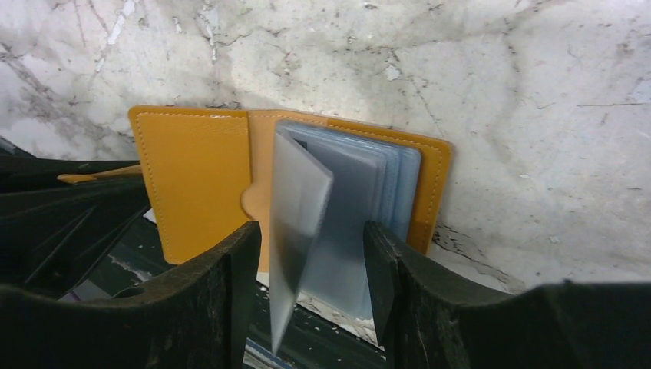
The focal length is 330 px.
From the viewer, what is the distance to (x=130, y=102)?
0.226 meters

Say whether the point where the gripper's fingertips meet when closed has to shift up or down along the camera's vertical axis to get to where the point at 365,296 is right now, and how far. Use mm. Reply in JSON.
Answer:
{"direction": "down", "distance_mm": 36}

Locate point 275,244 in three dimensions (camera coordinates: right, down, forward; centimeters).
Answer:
(-2.5, 2.8, 16.0)

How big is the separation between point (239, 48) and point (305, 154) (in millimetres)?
77

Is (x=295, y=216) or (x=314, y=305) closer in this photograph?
(x=295, y=216)

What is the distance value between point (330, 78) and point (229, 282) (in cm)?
9.9

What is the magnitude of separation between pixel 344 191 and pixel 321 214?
0.023 m

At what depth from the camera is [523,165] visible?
0.127 metres

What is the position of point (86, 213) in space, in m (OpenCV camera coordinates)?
(-0.127, 0.014, 0.172)

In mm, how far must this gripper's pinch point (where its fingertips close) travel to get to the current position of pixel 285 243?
14

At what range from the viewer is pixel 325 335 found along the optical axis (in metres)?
0.217

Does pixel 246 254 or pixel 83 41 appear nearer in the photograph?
pixel 246 254

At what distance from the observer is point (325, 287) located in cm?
17.3

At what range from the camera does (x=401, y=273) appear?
8.8cm

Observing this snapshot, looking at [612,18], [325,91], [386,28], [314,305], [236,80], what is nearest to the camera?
[612,18]

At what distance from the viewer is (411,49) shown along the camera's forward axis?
5.18 inches

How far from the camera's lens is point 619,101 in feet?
0.353

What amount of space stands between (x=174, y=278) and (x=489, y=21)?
0.427 feet

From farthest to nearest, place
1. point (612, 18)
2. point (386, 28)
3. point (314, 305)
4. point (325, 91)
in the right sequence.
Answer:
1. point (314, 305)
2. point (325, 91)
3. point (386, 28)
4. point (612, 18)

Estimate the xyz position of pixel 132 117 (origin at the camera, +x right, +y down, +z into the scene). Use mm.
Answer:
(-96, -34, 162)

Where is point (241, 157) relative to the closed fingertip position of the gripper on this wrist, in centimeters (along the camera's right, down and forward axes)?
(-3.8, -3.4, 2.3)

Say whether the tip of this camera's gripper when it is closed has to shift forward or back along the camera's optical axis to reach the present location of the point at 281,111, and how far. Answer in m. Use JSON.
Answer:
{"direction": "forward", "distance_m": 0.021}

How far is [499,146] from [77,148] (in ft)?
1.053

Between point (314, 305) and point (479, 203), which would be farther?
point (314, 305)

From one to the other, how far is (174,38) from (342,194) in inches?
5.31

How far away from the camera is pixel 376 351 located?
200mm

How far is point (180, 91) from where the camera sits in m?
0.200
